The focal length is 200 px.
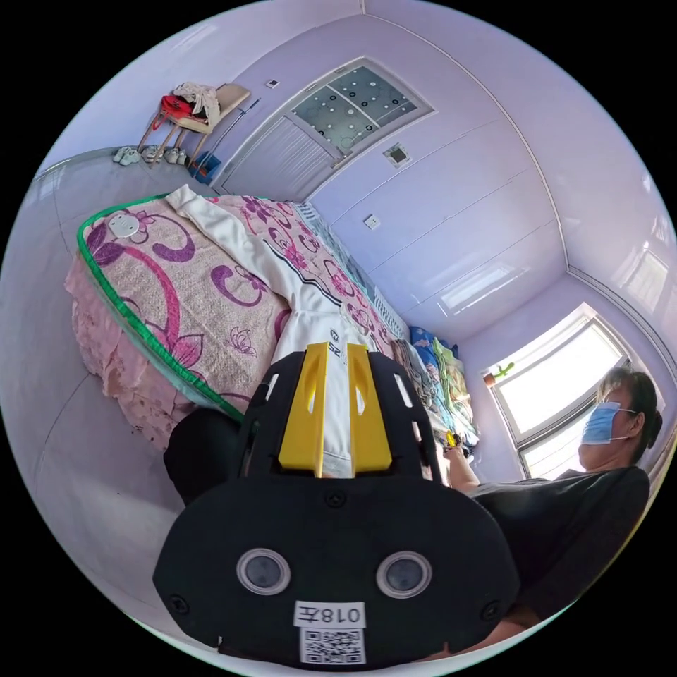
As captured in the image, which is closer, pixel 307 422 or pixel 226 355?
pixel 307 422

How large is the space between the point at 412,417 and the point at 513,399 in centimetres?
201.7

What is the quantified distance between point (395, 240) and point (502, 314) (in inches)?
57.84

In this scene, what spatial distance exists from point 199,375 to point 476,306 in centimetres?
228.8

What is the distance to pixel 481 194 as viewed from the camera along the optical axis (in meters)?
1.152

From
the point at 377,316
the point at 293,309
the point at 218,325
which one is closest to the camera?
the point at 218,325

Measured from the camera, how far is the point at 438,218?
1.378m

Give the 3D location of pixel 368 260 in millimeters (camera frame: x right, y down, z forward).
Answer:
(250, -754, 1691)

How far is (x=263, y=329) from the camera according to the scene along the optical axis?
400mm

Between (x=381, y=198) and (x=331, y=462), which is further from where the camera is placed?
(x=381, y=198)

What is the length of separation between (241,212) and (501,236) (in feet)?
6.812

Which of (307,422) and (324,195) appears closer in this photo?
(307,422)

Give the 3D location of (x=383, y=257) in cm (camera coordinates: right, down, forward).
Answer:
(38.7, -77.9, 165.5)

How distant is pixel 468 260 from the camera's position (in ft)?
5.032

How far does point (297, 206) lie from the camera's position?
108.7cm

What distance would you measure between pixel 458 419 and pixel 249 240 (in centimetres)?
150.7

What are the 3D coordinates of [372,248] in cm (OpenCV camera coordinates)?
(28.2, -84.4, 162.5)

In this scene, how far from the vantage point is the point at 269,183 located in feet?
4.437

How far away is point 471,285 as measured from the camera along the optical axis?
1.672 meters

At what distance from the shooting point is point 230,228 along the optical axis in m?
0.417

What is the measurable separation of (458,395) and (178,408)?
1605 mm

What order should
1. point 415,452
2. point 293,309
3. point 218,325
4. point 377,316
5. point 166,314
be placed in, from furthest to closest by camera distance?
1. point 377,316
2. point 293,309
3. point 218,325
4. point 166,314
5. point 415,452

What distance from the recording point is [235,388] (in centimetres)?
30.6
